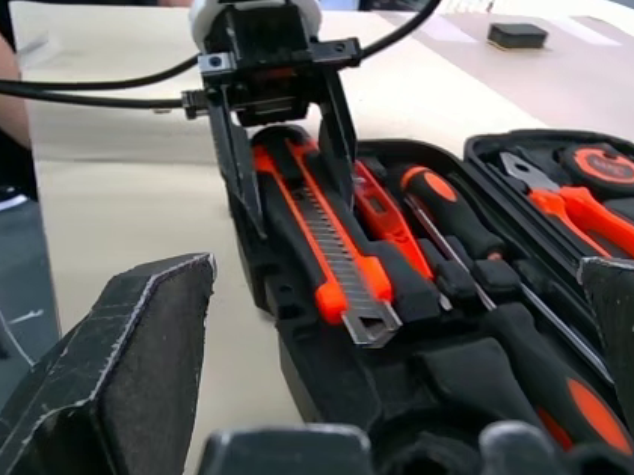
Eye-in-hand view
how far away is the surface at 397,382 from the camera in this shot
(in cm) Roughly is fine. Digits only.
22
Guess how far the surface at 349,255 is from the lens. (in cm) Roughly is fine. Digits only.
24
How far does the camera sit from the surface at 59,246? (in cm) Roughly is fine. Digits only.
29
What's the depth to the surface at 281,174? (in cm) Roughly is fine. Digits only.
28
